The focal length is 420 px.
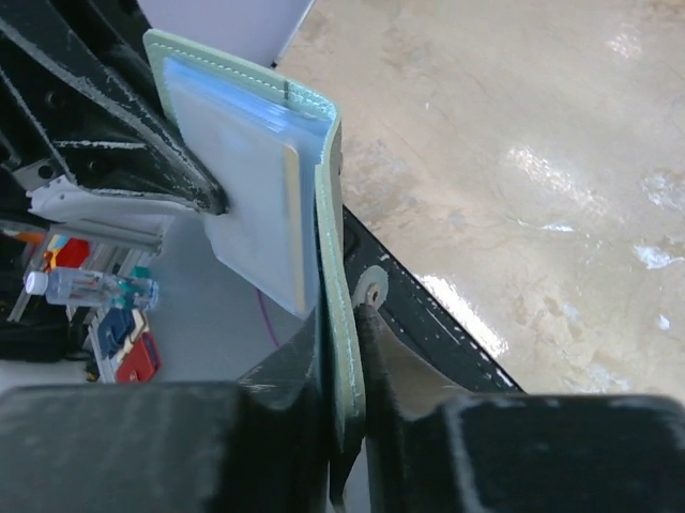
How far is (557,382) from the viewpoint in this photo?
1.078 ft

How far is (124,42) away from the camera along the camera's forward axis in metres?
0.153

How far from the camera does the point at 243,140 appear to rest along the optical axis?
129mm

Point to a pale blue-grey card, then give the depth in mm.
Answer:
(231, 170), 143 mm

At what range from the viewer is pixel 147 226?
2.458 feet

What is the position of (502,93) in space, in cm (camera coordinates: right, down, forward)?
(14.3, -16.0, 39.4)

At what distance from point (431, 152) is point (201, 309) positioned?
1.353 feet

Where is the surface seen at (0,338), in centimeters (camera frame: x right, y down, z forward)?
(-192.1, 41.3, 228.0)

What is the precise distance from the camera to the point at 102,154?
0.586 feet

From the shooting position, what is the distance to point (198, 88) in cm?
12.9

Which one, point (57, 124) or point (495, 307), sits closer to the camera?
point (57, 124)

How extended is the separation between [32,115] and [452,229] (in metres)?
0.331

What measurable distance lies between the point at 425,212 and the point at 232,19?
428mm

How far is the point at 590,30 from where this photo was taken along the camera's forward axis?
353 mm

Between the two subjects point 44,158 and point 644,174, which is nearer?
point 44,158

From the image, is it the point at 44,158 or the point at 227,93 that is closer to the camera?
the point at 227,93

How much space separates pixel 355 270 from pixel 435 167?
0.455ft

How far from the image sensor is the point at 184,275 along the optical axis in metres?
0.682
